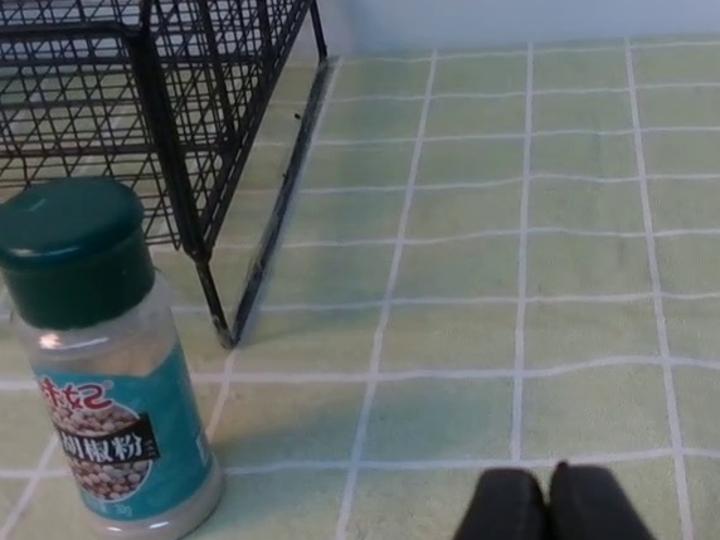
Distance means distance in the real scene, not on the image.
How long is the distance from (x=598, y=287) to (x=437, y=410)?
83 millimetres

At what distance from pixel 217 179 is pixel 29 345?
0.126m

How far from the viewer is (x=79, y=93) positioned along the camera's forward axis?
1.925 feet

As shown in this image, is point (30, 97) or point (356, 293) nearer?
point (356, 293)

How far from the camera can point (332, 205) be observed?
476 millimetres

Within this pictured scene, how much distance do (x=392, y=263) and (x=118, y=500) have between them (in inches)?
5.88

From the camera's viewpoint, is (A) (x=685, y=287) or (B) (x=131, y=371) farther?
(A) (x=685, y=287)

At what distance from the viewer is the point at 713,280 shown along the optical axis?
1.312ft

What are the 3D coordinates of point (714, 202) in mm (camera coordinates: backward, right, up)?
(-441, 140, 27)

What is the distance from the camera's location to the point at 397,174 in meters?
0.491

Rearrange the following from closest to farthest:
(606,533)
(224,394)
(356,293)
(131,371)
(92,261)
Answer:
(606,533) → (92,261) → (131,371) → (224,394) → (356,293)

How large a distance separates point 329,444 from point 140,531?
61 mm

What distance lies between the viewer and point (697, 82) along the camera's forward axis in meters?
0.528

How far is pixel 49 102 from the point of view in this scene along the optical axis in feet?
1.877

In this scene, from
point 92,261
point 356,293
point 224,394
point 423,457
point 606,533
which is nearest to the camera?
point 606,533

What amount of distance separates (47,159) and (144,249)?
25.2 centimetres

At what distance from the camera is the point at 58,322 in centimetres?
29.2

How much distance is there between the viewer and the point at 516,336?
1.277ft

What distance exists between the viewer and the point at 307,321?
41.3cm

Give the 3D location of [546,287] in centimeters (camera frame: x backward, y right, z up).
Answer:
(-40.9, 6.7, -0.6)

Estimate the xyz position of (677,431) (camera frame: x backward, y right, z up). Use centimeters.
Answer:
(-34.1, 9.7, -5.0)

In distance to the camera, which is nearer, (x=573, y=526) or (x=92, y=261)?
(x=573, y=526)

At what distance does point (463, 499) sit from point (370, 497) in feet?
0.090
